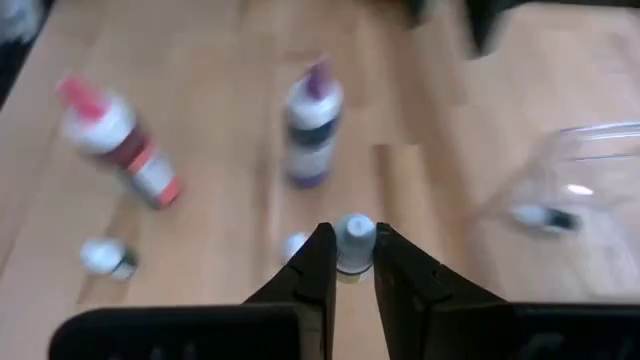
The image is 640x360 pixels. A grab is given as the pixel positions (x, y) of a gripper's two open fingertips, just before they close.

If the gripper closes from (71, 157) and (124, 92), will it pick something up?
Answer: Yes

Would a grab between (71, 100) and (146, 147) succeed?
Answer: Yes

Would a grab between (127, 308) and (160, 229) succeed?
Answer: No

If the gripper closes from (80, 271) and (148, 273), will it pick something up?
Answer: Yes

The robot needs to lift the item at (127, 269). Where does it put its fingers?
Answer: [[76, 260], [159, 260]]

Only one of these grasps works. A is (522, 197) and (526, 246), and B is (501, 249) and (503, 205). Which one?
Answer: A

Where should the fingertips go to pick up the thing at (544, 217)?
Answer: [[533, 202], [533, 245]]

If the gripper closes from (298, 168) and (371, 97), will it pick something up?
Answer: No

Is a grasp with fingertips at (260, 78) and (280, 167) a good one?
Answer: No

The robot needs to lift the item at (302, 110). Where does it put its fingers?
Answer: [[271, 115], [352, 108]]

